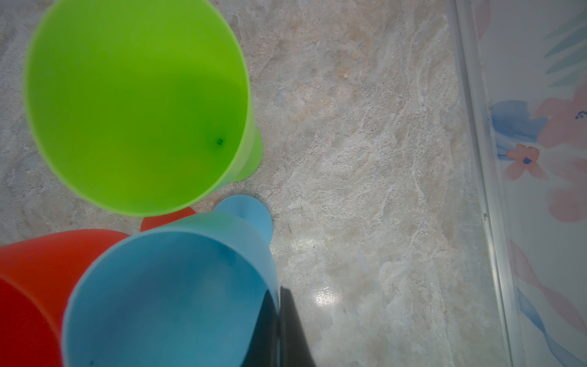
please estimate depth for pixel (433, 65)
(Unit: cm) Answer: Maybe 24.8 cm.
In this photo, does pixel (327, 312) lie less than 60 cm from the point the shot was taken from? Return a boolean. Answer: true
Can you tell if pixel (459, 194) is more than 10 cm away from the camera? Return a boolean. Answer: true
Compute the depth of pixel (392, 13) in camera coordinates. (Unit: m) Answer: Roughly 0.243 m from the viewpoint.
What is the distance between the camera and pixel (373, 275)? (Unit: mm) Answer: Approximately 260 mm.
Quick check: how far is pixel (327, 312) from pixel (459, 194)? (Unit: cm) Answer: My estimate is 21.7 cm.
